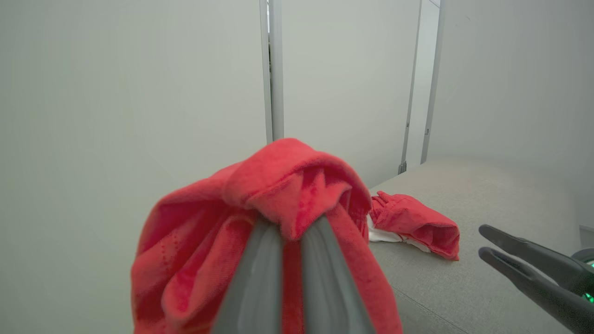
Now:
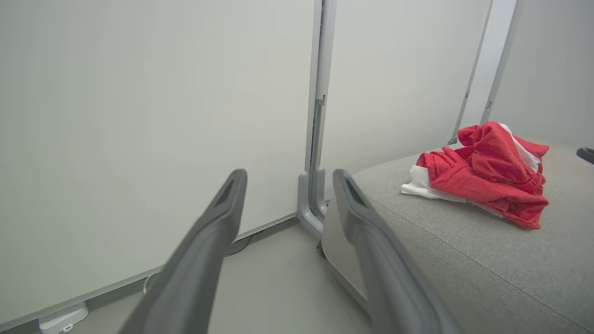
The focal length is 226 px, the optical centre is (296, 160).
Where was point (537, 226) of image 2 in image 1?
[457, 258]
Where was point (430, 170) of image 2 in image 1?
[372, 215]
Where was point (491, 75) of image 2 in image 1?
[424, 108]
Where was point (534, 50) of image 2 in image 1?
[455, 86]
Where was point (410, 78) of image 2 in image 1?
[357, 119]
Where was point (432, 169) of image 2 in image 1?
[373, 214]
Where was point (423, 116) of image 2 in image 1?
[374, 148]
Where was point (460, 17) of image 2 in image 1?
[392, 63]
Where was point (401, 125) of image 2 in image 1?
[355, 159]
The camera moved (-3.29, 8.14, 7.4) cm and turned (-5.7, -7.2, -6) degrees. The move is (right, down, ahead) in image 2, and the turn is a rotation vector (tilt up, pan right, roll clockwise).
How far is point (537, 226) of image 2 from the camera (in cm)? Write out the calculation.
Match in image 1: (457, 258)
Lens distortion: too large to triangulate
Depth ≈ 33.9 cm
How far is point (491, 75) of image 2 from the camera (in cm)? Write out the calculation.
Match in image 1: (424, 108)
Lens distortion: too large to triangulate
Depth ≈ 106.3 cm
